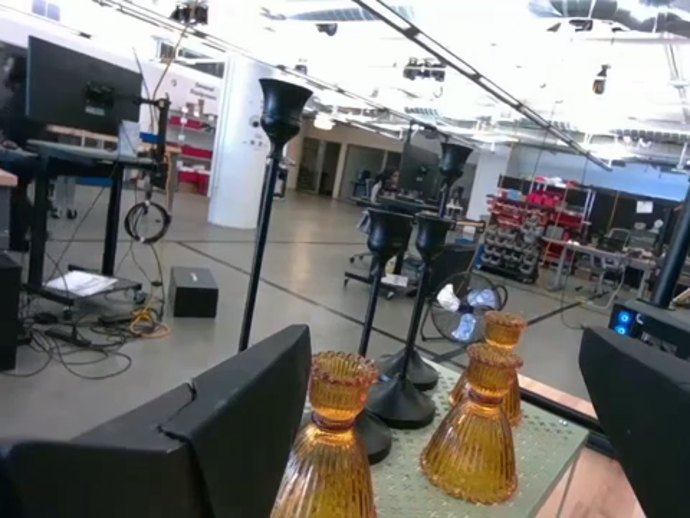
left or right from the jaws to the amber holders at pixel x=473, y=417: right
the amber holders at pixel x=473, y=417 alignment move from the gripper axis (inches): right: 1.3 and down: 5.9
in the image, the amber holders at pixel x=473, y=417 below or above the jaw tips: below
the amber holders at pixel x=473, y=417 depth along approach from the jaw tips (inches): 6.4
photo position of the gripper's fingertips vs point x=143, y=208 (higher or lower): lower
